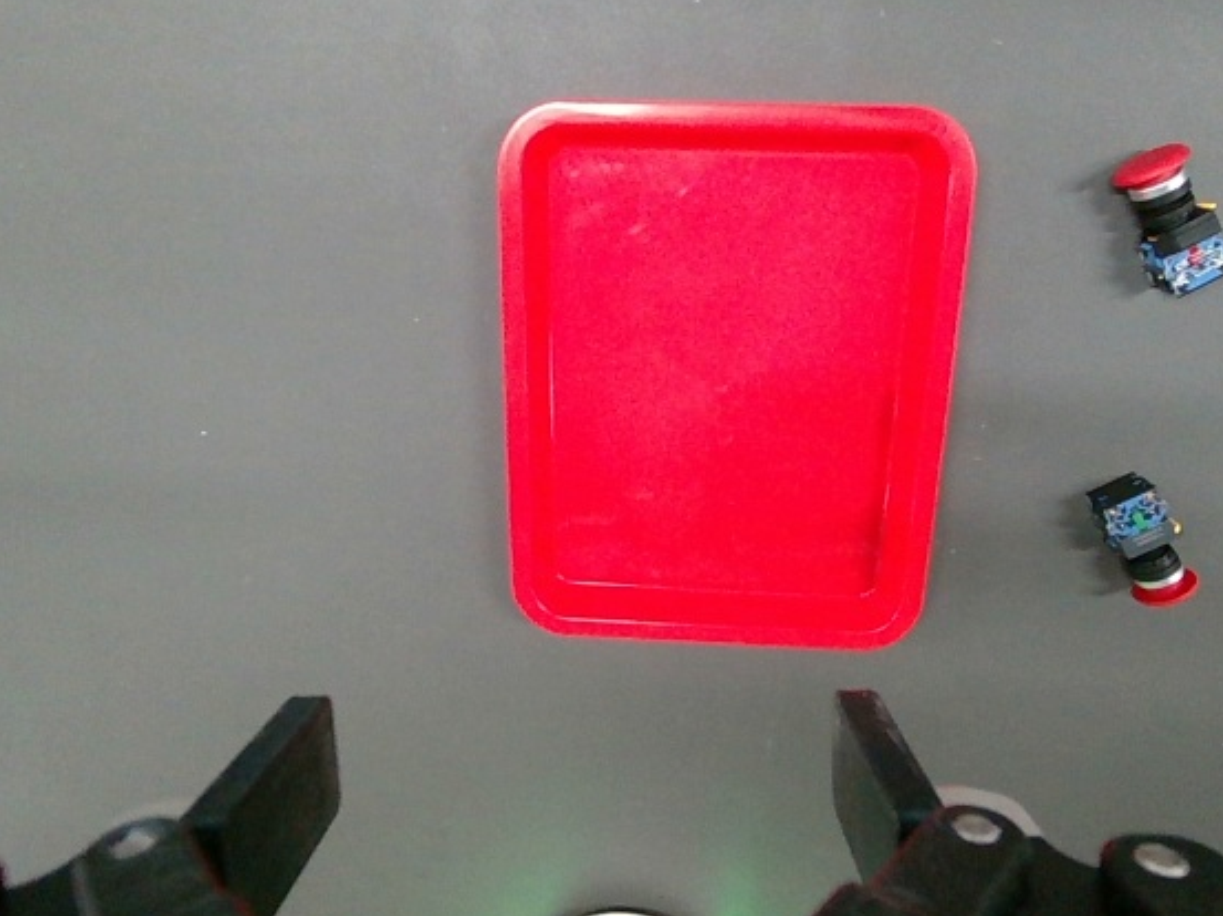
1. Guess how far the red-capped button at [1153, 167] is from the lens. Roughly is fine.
About 18 inches
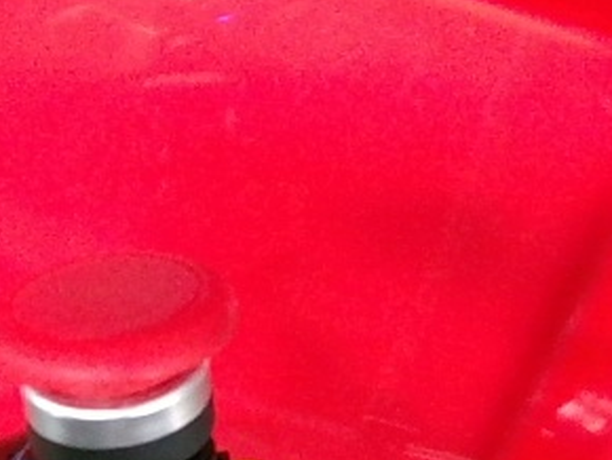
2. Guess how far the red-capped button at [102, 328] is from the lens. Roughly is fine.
About 5 inches
